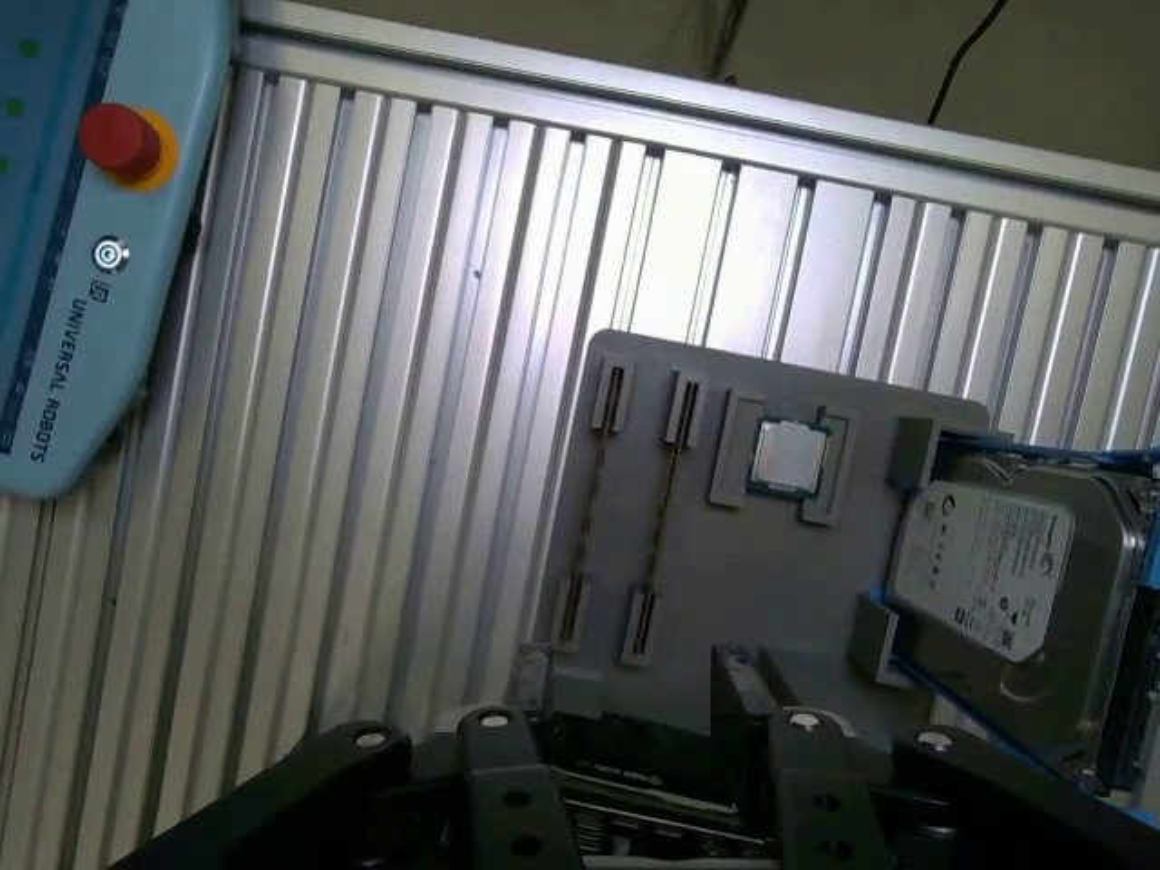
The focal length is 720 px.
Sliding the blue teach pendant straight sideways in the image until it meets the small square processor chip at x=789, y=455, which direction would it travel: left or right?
right
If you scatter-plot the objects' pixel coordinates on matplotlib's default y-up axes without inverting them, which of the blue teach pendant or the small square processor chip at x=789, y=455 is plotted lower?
the blue teach pendant
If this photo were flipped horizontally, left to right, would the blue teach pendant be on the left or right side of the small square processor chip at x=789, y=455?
right
